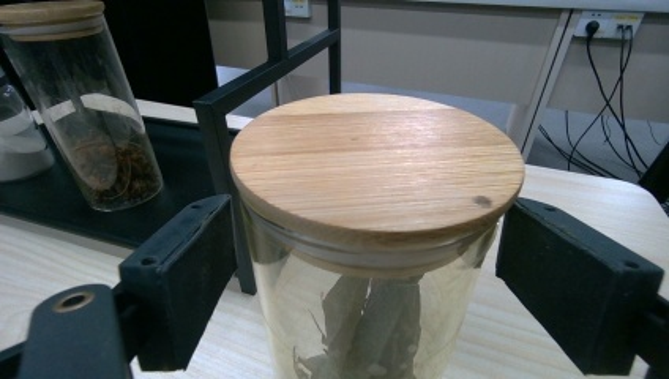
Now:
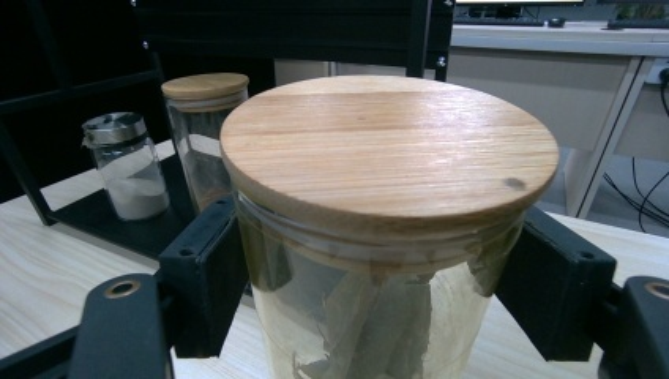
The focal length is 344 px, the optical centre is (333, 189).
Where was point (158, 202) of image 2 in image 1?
[38, 160]
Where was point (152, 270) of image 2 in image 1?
[24, 232]
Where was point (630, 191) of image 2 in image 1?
[563, 144]
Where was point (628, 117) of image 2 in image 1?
[559, 71]
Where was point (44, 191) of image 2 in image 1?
out of view
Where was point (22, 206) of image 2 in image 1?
out of view
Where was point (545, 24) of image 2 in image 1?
out of view
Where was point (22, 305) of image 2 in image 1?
out of view
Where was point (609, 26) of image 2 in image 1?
out of view
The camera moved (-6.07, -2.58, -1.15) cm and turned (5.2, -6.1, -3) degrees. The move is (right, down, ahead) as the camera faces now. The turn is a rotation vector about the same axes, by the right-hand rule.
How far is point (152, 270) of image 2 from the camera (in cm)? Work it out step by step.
Same point in image 1: (24, 232)
Lens distortion: small
Without the rotation = (24, 232) rotated by (-5.2, 6.1, 3) degrees = (79, 245)
Shift in x = 79 − 152 = -73 px
Pixels from centre = 79 − 333 = -254 px
Depth = (focal length × move right − pixels from centre × move ahead) ÷ shift = (344 × (-6.07) − (-254) × (-1.15)) ÷ (-73) = (-2088.08 − 292.1) ÷ (-73) = -2380.18 ÷ (-73) = 32.6 cm
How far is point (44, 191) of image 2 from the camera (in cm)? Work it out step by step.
Same point in image 1: out of view, so can't triangulate
Depth ≈ 45.4 cm
